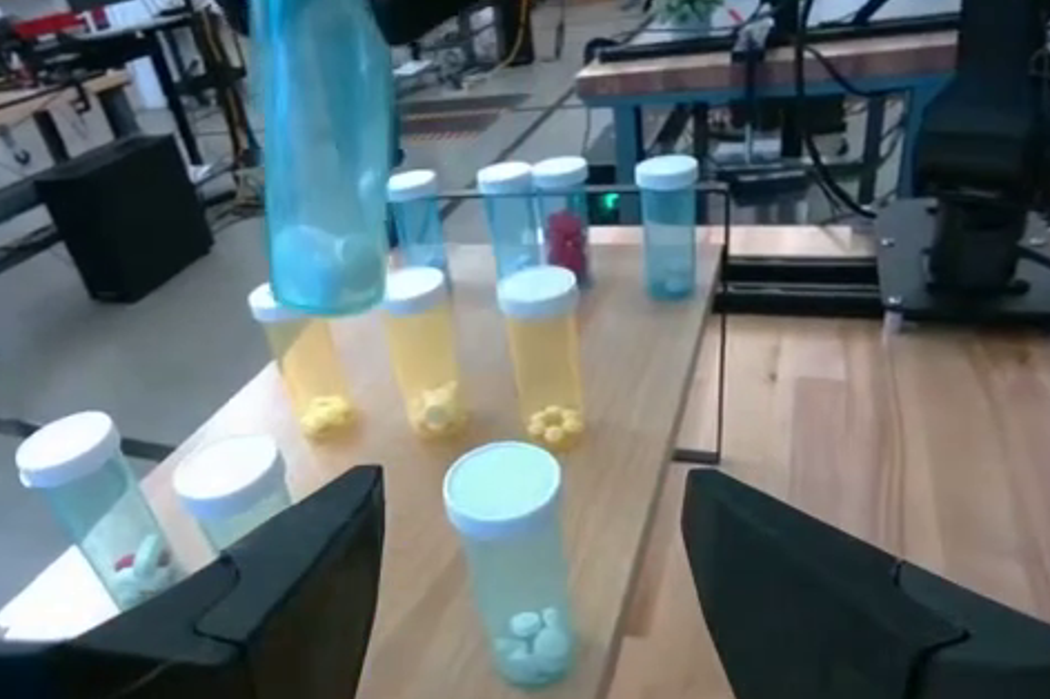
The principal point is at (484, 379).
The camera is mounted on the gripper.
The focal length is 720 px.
Give me the signed offset of the bottle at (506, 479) from the camera along each of the axes x right, y down, z forward, in centimetres.
Answer: 0.5, 2.2, 15.8
